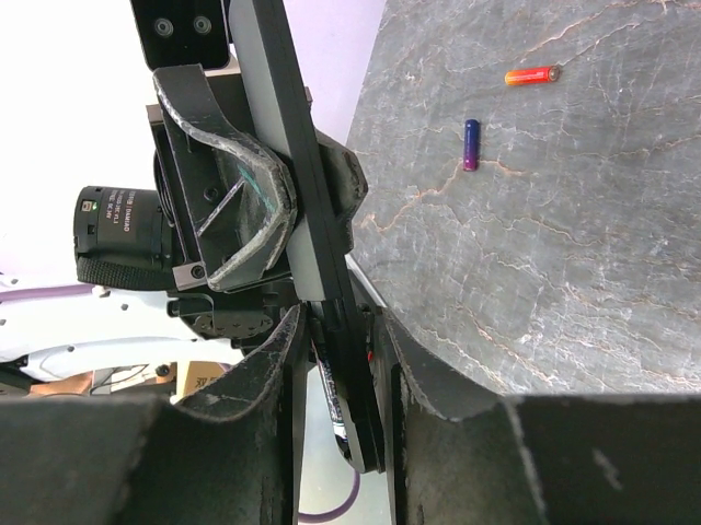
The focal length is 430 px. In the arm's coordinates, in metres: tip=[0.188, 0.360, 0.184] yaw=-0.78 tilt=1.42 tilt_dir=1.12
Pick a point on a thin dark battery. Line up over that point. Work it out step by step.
Thin dark battery: pixel (471, 158)
Spot straight below the gripper: (645, 341)
Offset right in the picture: about -0.099 m
Offset up in the picture: about 0.165 m
Picture right, in the arm's axes = (cos(yaw), sin(yaw)) = (cos(-0.78), sin(-0.78)) = (0.711, -0.703)
Picture up, in the arm's axes = (-sin(yaw), cos(yaw)) = (0.703, 0.711)
Move = offset right * picture right + offset up * picture up = -0.099 * (0.711, -0.703) + 0.165 * (0.703, 0.711) = (0.046, 0.187) m
New position = tip + move = (0.188, 0.360) + (0.046, 0.187) = (0.234, 0.547) m
Length of the move = sqrt(0.046^2 + 0.187^2) = 0.193 m
Lined up before moving (within 0.02 m)? 0.193 >= 0.02, so no
